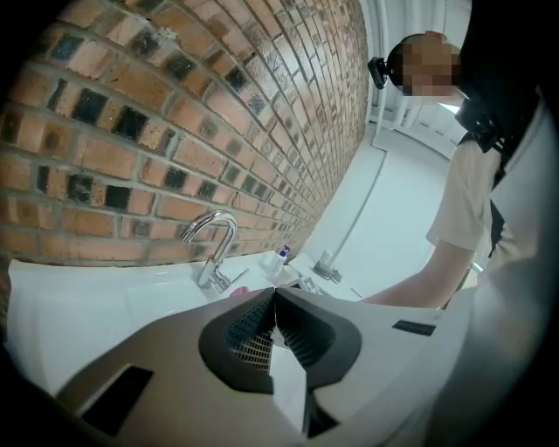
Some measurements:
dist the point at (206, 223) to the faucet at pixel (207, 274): 193 mm.
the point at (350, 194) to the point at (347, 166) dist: 328 mm.
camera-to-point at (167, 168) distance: 192 mm.
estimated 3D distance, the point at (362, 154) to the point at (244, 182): 1705 mm.
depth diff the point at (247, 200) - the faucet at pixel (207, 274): 84 mm.
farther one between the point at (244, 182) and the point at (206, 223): The point at (244, 182).
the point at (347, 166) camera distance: 1345 mm.
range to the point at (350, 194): 1417 mm.
